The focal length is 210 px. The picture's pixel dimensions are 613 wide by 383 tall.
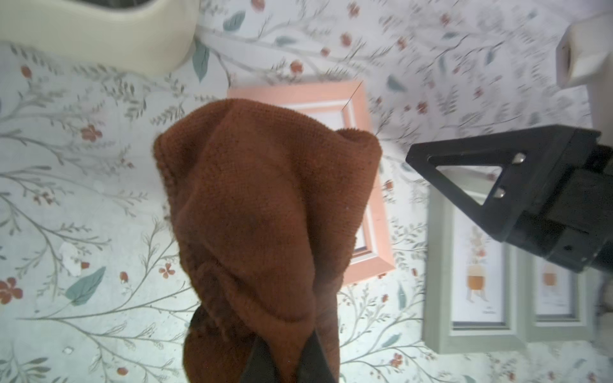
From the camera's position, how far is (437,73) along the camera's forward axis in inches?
11.02

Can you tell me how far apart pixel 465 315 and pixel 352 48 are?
332mm

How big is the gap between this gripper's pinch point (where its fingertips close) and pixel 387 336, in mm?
204

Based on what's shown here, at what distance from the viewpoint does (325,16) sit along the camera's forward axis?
0.800 ft

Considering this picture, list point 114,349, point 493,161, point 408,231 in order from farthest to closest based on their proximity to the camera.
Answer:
point 408,231, point 114,349, point 493,161

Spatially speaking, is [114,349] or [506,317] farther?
[506,317]

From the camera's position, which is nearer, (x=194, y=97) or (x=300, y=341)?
(x=300, y=341)

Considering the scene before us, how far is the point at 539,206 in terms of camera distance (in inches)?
4.67

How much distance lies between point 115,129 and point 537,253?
1.010ft

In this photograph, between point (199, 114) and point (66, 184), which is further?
point (66, 184)

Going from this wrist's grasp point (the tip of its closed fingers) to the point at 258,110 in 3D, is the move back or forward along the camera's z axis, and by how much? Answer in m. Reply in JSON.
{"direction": "back", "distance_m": 0.024}

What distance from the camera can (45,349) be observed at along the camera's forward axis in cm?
16.2

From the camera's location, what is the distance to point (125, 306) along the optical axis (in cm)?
17.7

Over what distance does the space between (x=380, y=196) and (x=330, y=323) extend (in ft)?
0.623

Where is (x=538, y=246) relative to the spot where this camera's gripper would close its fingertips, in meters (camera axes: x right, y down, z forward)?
(0.135, -0.021, 0.022)

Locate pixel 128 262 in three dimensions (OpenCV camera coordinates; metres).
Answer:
(-0.137, 0.057, 0.180)

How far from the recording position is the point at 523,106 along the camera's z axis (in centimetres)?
31.6

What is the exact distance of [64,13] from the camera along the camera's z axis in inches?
4.66

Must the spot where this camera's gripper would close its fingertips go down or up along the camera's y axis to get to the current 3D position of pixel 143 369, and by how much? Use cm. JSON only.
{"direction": "down", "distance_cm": 9.0}

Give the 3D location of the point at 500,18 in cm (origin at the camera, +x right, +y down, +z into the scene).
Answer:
(31.1, -23.8, 31.8)

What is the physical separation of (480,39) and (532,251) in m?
0.324

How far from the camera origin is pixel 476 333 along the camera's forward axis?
26.6 centimetres

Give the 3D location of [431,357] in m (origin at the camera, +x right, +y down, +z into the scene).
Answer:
(0.164, 0.185, 0.251)

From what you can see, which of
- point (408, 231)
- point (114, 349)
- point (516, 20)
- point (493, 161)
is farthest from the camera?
point (516, 20)

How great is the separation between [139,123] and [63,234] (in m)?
0.102

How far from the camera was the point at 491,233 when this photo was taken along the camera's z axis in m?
0.137

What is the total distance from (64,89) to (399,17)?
361 mm
